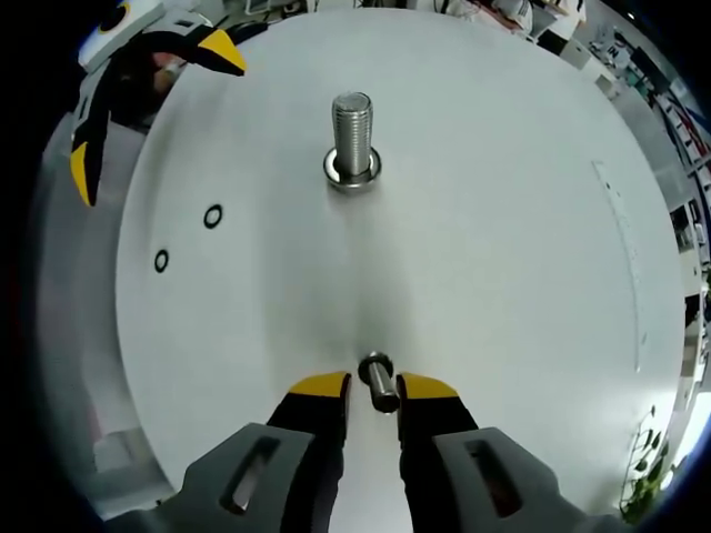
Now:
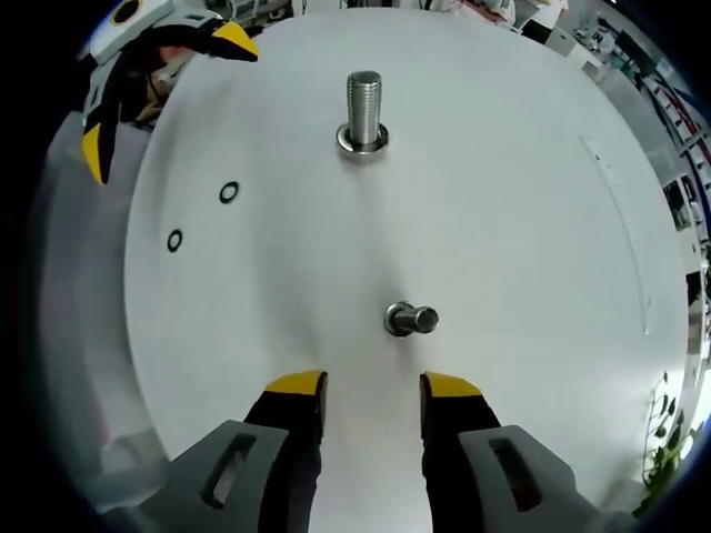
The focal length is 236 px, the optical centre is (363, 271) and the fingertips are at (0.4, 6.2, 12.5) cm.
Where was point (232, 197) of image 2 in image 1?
[216, 223]
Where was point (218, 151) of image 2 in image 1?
[206, 167]
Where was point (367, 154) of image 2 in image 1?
[356, 187]
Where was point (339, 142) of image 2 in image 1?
[326, 171]
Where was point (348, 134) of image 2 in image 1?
[336, 163]
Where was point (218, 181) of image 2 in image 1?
[203, 202]
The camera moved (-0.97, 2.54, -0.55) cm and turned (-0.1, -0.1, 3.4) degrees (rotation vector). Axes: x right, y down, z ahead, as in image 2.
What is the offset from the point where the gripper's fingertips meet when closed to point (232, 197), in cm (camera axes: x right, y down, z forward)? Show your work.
In image 1: (216, 223)
Lens distortion: too large to triangulate
Depth ≈ 14.9 cm
Right of the camera ≈ -9.7 cm
Down from the camera ≈ -5.4 cm
From the fingertips = (right, down, depth) − fingertips = (-9.7, -5.4, 14.9) − (0.4, 6.2, 12.5) = (-10.1, -11.6, 2.4) cm
If I closed now, would that point be between the fingertips? no
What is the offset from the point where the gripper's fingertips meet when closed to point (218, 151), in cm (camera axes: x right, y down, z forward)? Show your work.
In image 1: (206, 167)
Lens distortion: too large to triangulate
Depth ≈ 15.9 cm
Right of the camera ≈ -12.8 cm
Down from the camera ≈ -10.5 cm
From the fingertips = (right, down, depth) − fingertips = (-12.8, -10.5, 15.9) − (0.4, 6.2, 12.5) = (-13.2, -16.7, 3.4) cm
If I closed now, would that point be between the fingertips? no
